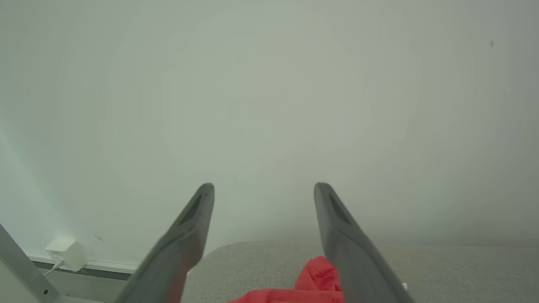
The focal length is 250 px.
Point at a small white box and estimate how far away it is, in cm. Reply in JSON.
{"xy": [65, 251], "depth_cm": 72.2}
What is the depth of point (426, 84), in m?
0.357
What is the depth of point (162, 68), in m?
0.434
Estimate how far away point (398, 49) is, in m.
0.345
